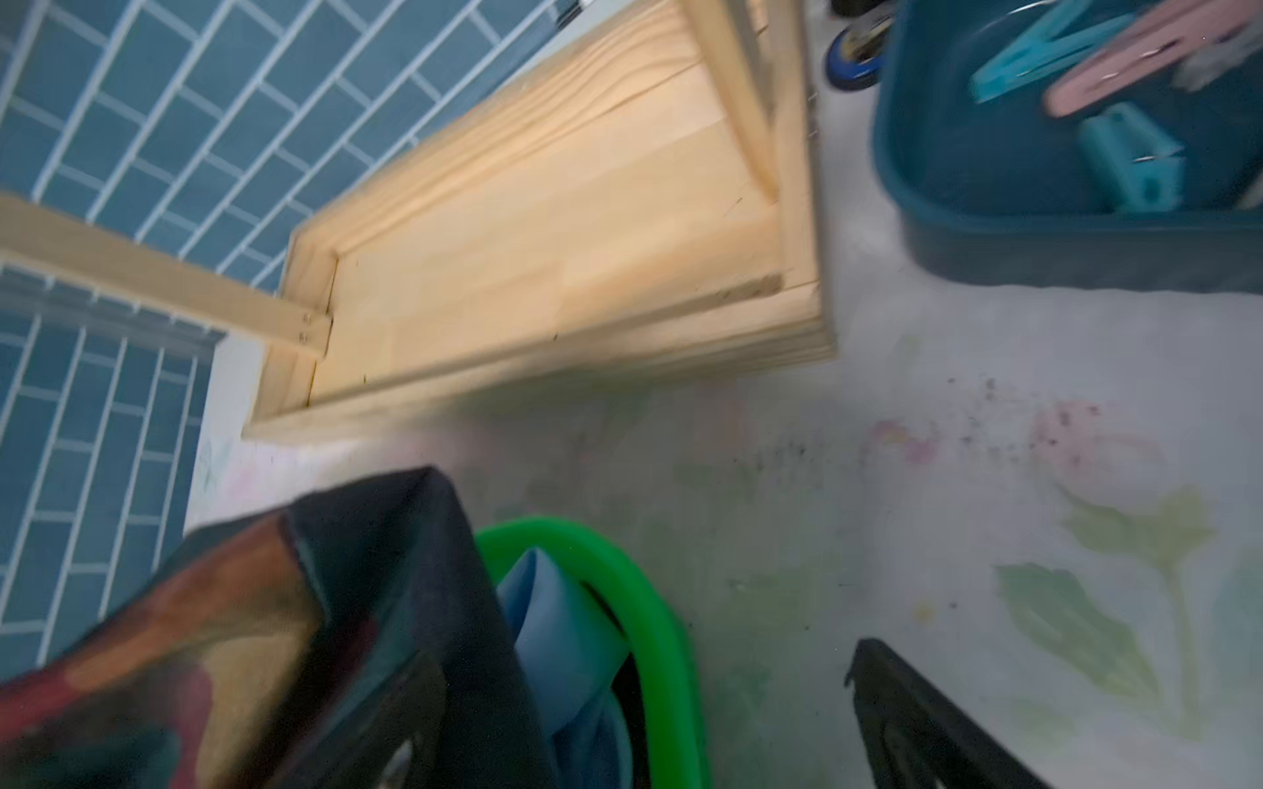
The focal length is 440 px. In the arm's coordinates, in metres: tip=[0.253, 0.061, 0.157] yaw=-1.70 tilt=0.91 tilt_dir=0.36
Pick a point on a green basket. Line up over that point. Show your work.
Green basket: at (589, 557)
Where the gripper would land: (794, 608)
Error right in the picture ≈ -0.055 m
Error up in the picture ≈ 0.020 m
Picture right, in the arm's axes = (cos(yaw), sin(yaw)) = (cos(-1.70), sin(-1.70)) = (-0.129, -0.992)
Picture up, in the arm's axes = (-sin(yaw), cos(yaw)) = (0.992, -0.129)
Move = error right × picture right + error up × picture up = -0.055 × (-0.129, -0.992) + 0.020 × (0.992, -0.129) = (0.027, 0.052) m
New position = tip + move = (0.253, 0.061) + (0.027, 0.052) = (0.280, 0.113) m
Distance to move = √(0.027² + 0.052²) = 0.059 m
Already lined up (within 0.02 m)? 0.059 ≥ 0.02, so no
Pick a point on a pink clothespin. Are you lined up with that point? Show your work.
Pink clothespin: at (1160, 31)
Where the gripper would land: (794, 608)
Error right in the picture ≈ 0.167 m
Error up in the picture ≈ 0.211 m
Picture right, in the arm's axes = (cos(yaw), sin(yaw)) = (cos(-1.70), sin(-1.70)) = (-0.129, -0.992)
Picture up, in the arm's axes = (-sin(yaw), cos(yaw)) = (0.992, -0.129)
Move = error right × picture right + error up × picture up = 0.167 × (-0.129, -0.992) + 0.211 × (0.992, -0.129) = (0.188, -0.193) m
New position = tip + move = (0.253, 0.061) + (0.188, -0.193) = (0.441, -0.132) m
Distance to move = √(0.188² + (-0.193)²) = 0.269 m
Lined up (within 0.02 m)? 0.269 ≥ 0.02, so no
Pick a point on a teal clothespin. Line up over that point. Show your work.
Teal clothespin: at (1037, 56)
Where the gripper would land: (794, 608)
Error right in the picture ≈ 0.134 m
Error up in the picture ≈ 0.231 m
Picture right, in the arm's axes = (cos(yaw), sin(yaw)) = (cos(-1.70), sin(-1.70)) = (-0.129, -0.992)
Picture up, in the arm's axes = (-sin(yaw), cos(yaw)) = (0.992, -0.129)
Move = error right × picture right + error up × picture up = 0.134 × (-0.129, -0.992) + 0.231 × (0.992, -0.129) = (0.212, -0.163) m
New position = tip + move = (0.253, 0.061) + (0.212, -0.163) = (0.465, -0.102) m
Distance to move = √(0.212² + (-0.163)²) = 0.267 m
Already lined up (within 0.02 m)? 0.267 ≥ 0.02, so no
